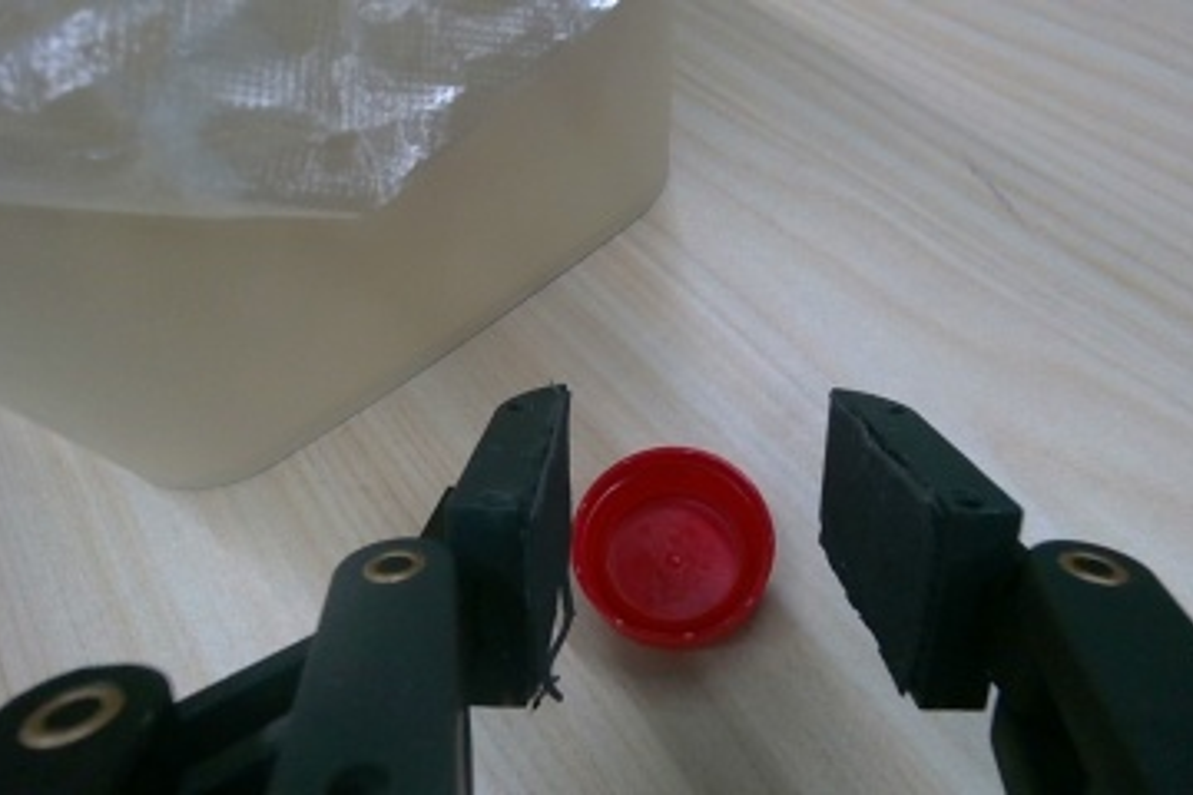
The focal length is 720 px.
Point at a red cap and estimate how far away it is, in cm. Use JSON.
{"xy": [674, 525], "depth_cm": 12.7}
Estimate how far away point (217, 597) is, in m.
0.128
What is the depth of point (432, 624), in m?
0.061
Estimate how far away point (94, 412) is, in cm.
10.9
